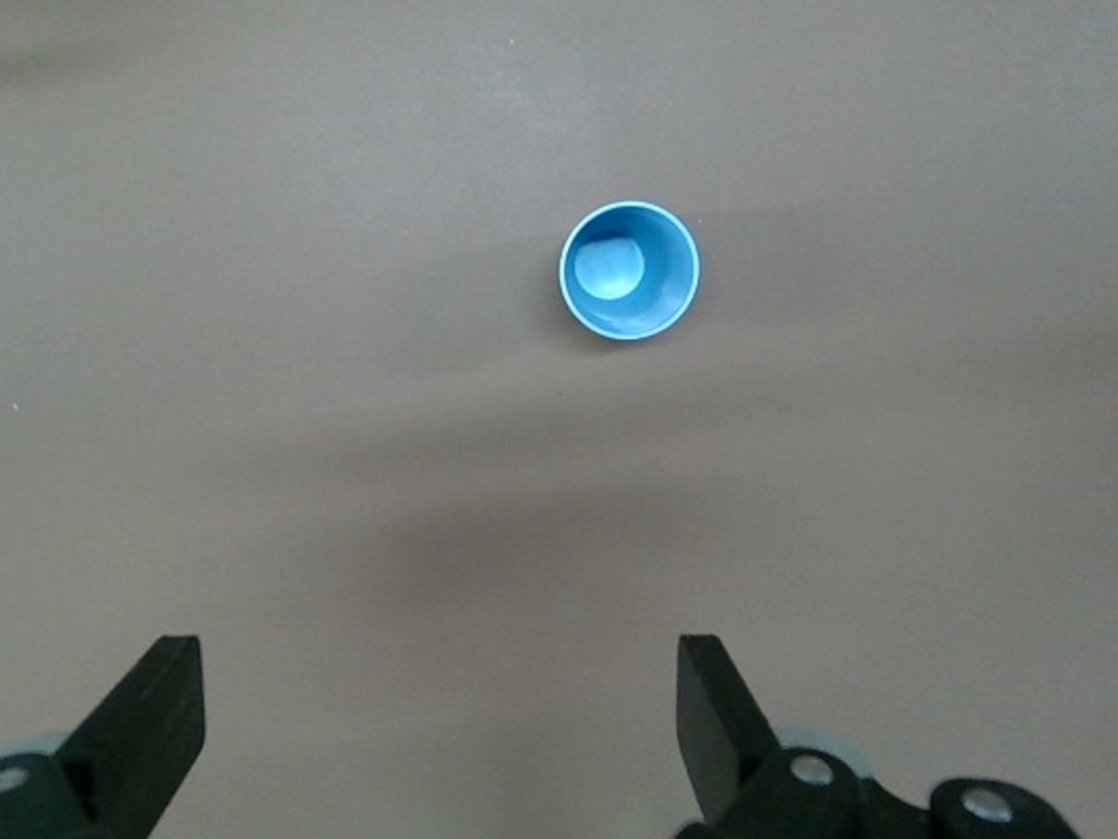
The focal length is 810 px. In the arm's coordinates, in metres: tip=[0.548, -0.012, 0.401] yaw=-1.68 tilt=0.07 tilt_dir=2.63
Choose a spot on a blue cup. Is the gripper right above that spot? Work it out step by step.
Blue cup: pixel (627, 257)
Spot straight below the gripper: (496, 344)
Offset right in the image ≈ 0.093 m
Offset up in the image ≈ 0.060 m
Image right, in the arm's axes = (cos(yaw), sin(yaw)) = (cos(-1.68), sin(-1.68)) = (-0.109, -0.994)
Image up, in the arm's axes = (-sin(yaw), cos(yaw)) = (0.994, -0.109)
Move = offset right × image right + offset up × image up = 0.093 × (-0.109, -0.994) + 0.060 × (0.994, -0.109) = (0.050, -0.099) m
Goal = tip + move = (0.548, -0.012) + (0.050, -0.099) = (0.598, -0.111) m
Distance to move = √(0.050² + (-0.099)²) = 0.111 m
Lined up (within 0.02 m)? 0.111 ≥ 0.02, so no
